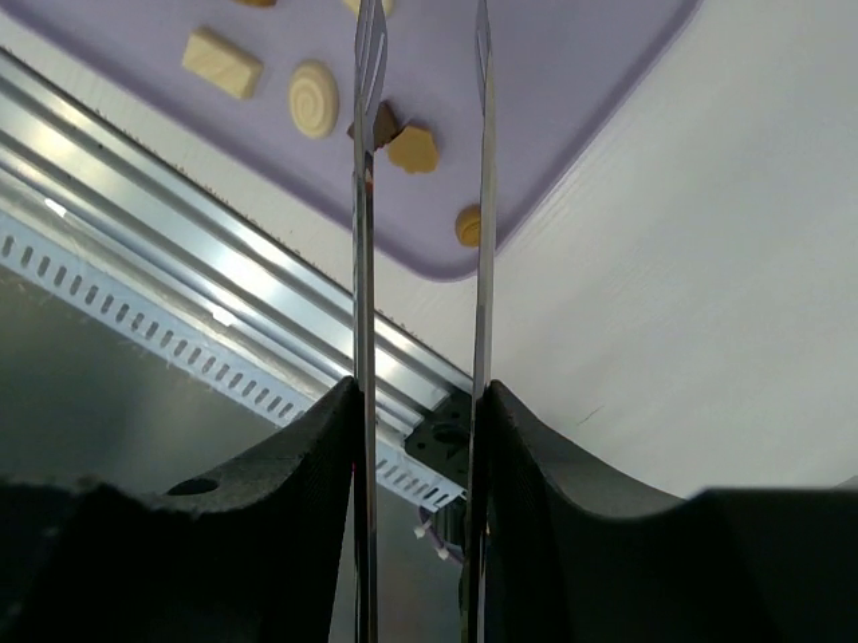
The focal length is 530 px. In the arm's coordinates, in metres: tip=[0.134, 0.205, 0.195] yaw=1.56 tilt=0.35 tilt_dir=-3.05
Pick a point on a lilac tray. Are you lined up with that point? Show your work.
Lilac tray: pixel (570, 56)
Going straight down, the gripper lands at: (438, 196)
Gap right in the image ≈ 0.067 m
Gap up in the image ≈ 0.075 m
Image right, in the arm's axes = (cos(yaw), sin(yaw)) = (cos(1.56), sin(1.56)) = (0.011, 1.000)
Image up, in the arm's axes = (-sin(yaw), cos(yaw)) = (-1.000, 0.011)
Move = gap right * image right + gap up * image up = 0.067 * (0.011, 1.000) + 0.075 * (-1.000, 0.011) = (-0.074, 0.068) m
New position = tip + move = (0.134, 0.205) + (-0.074, 0.068) = (0.060, 0.273) m
Distance to move = sqrt((-0.074)^2 + 0.068^2) = 0.100 m
Lined up (within 0.02 m)? 0.100 >= 0.02, so no
